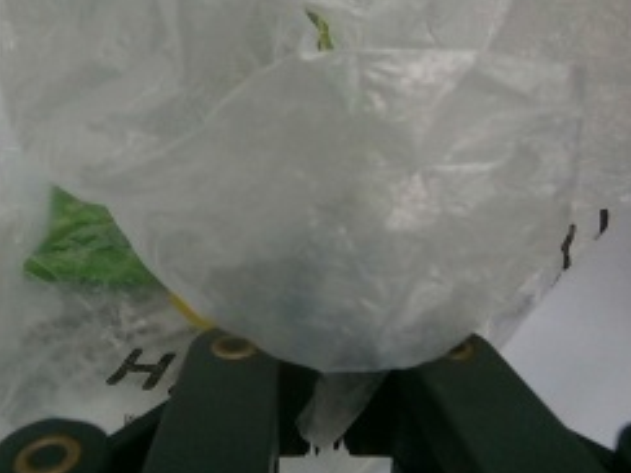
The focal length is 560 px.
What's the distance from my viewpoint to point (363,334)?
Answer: The depth is 2.9 in.
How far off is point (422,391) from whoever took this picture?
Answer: Somewhere near 2.8 in.
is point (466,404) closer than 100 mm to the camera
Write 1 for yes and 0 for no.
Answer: 1
